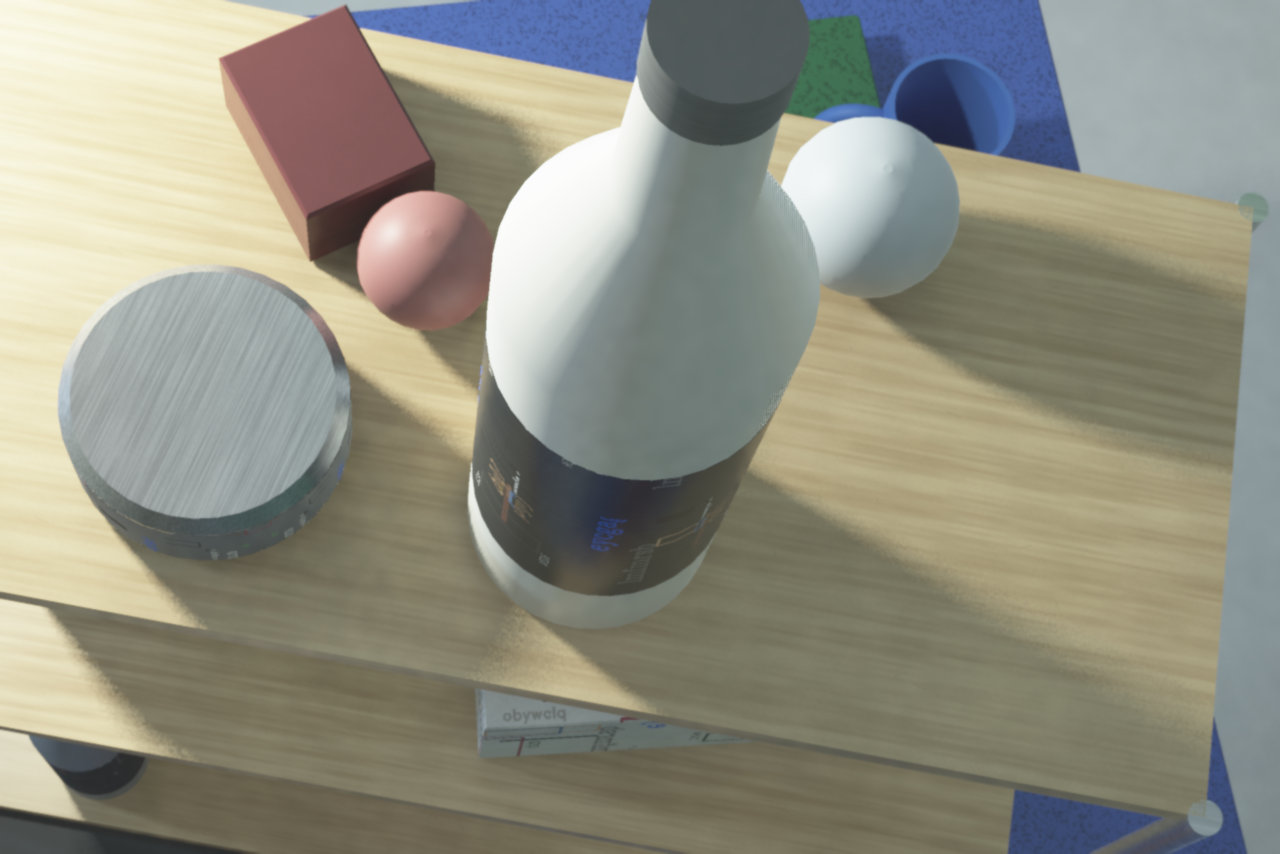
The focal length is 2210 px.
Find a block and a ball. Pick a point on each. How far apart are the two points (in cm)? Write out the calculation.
Block: pixel (325, 128), depth ≈ 67.8 cm
Ball: pixel (874, 205), depth ≈ 66.7 cm
Gap across the image ≈ 16.9 cm
Depth gap = 67.8 − 66.7 = 1.1 cm
Distance = √(gap across the image² + depth gap²) = √(16.9² + 1.1²) = 16.9 cm
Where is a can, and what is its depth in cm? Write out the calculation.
Pixel: (206, 411)
Opposite edges: (196, 265), (213, 559)
Size in pixels = √((213 − 196)² + (559 − 265)²) = 294 px
Physical size ≈ 8.8 cm
Distance = focal length × physical size / size in pixels = 2210 × 8.8 / 294 = 66.1 cm
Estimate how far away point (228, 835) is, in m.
1.112
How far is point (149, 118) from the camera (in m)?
0.710
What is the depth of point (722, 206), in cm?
43.8
